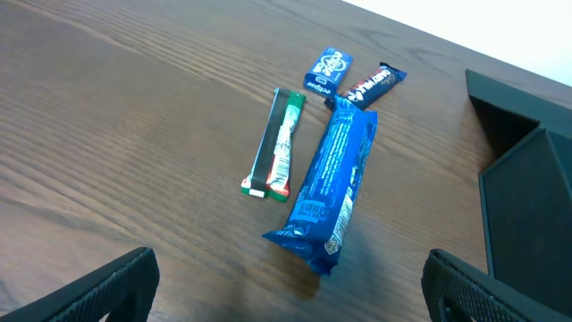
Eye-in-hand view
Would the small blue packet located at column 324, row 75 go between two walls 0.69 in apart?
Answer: no
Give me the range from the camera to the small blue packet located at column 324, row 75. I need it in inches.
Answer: 13.2
